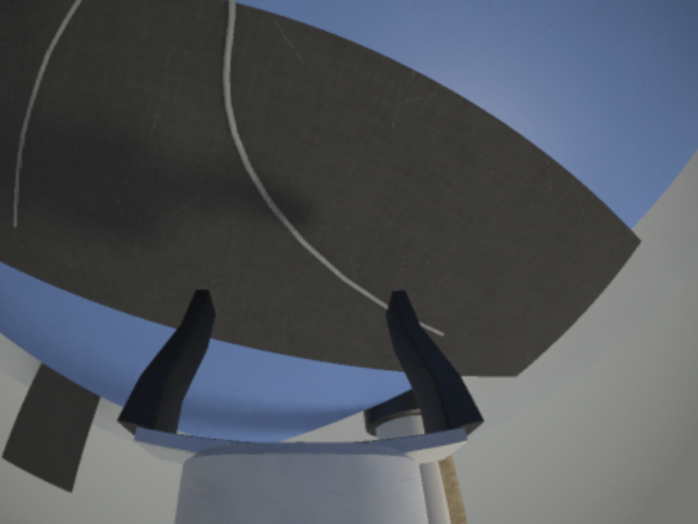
Question: Quick sanity check: the spot at (149, 51) more than 20cm out from the camera?
A: No B: Yes
Answer: A

Question: What's the depth to the spot at (487, 294)?
A: 24.8cm B: 17.1cm C: 11.7cm D: 8.1cm
Answer: A

Question: Tell me: the spot at (341, 408) or the spot at (503, 297), which is nearer the camera?
A: the spot at (503, 297) B: the spot at (341, 408)
Answer: A

Question: How far into the scene is the spot at (148, 126), counting from the camera?
A: 7.1cm B: 12.9cm
Answer: B

